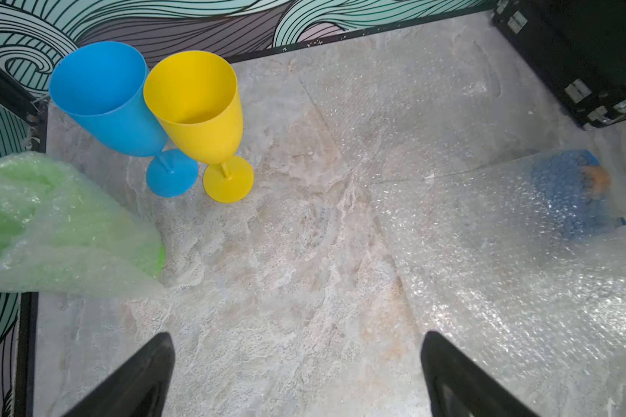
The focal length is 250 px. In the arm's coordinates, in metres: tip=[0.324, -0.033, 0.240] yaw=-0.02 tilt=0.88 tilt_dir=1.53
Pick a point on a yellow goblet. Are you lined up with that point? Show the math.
Yellow goblet: at (196, 98)
Spot straight below the gripper: (293, 323)
Offset right in the picture ≈ -0.107 m
Offset up in the picture ≈ 0.214 m
Picture right, in the arm's axes = (cos(yaw), sin(yaw)) = (cos(-0.02), sin(-0.02)) = (1.000, -0.020)
Picture up, in the arm's axes = (-sin(yaw), cos(yaw)) = (0.020, 1.000)
Move = offset right · picture right + offset up · picture up = -0.107 · (1.000, -0.020) + 0.214 · (0.020, 1.000) = (-0.103, 0.216) m
New position = tip + move = (0.324, -0.033) + (-0.103, 0.216) = (0.221, 0.183) m
Length of the move = √((-0.103)² + 0.216²) = 0.239 m
Lined up (within 0.02 m)? 0.239 ≥ 0.02, so no
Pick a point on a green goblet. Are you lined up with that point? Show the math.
Green goblet: at (41, 222)
Spot straight below the gripper: (293, 323)
Offset right in the picture ≈ -0.163 m
Offset up in the picture ≈ 0.061 m
Picture right, in the arm's axes = (cos(yaw), sin(yaw)) = (cos(-0.02), sin(-0.02)) = (1.000, -0.020)
Picture up, in the arm's axes = (-sin(yaw), cos(yaw)) = (0.020, 1.000)
Move = offset right · picture right + offset up · picture up = -0.163 · (1.000, -0.020) + 0.061 · (0.020, 1.000) = (-0.162, 0.064) m
New position = tip + move = (0.324, -0.033) + (-0.162, 0.064) = (0.162, 0.031) m
Length of the move = √((-0.162)² + 0.064²) = 0.174 m
Lined up (within 0.02 m)? 0.174 ≥ 0.02, so no
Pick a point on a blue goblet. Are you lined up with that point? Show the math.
Blue goblet: at (106, 98)
Spot straight below the gripper: (293, 323)
Offset right in the picture ≈ -0.200 m
Offset up in the picture ≈ 0.210 m
Picture right, in the arm's axes = (cos(yaw), sin(yaw)) = (cos(-0.02), sin(-0.02)) = (1.000, -0.020)
Picture up, in the arm's axes = (-sin(yaw), cos(yaw)) = (0.020, 1.000)
Move = offset right · picture right + offset up · picture up = -0.200 · (1.000, -0.020) + 0.210 · (0.020, 1.000) = (-0.196, 0.214) m
New position = tip + move = (0.324, -0.033) + (-0.196, 0.214) = (0.128, 0.181) m
Length of the move = √((-0.196)² + 0.214²) = 0.290 m
Lined up (within 0.02 m)? 0.290 ≥ 0.02, so no
